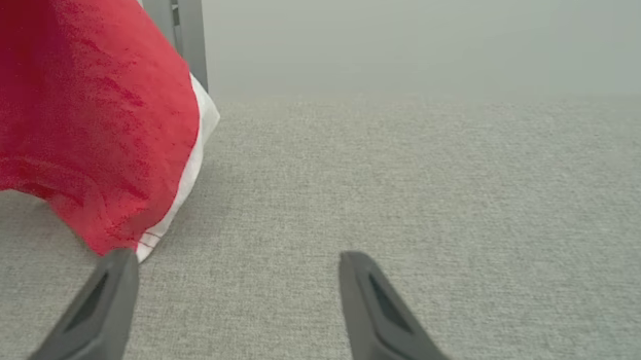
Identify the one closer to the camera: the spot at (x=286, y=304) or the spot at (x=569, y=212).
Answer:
the spot at (x=286, y=304)
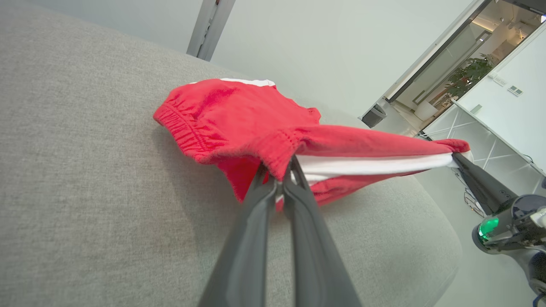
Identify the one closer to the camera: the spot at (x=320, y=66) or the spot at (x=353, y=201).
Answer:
the spot at (x=353, y=201)
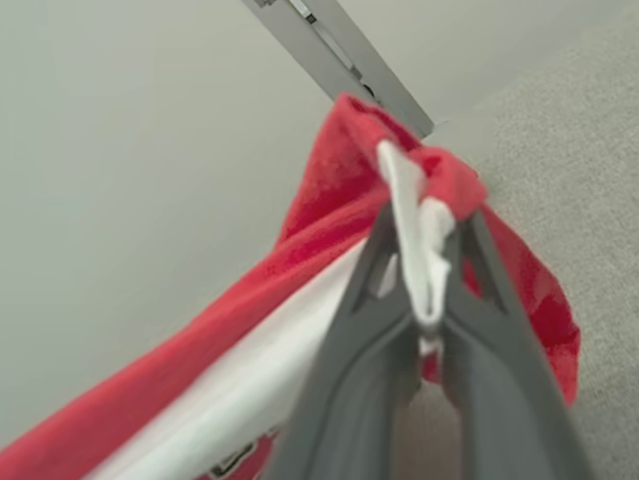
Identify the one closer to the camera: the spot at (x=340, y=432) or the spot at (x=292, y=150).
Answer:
the spot at (x=340, y=432)
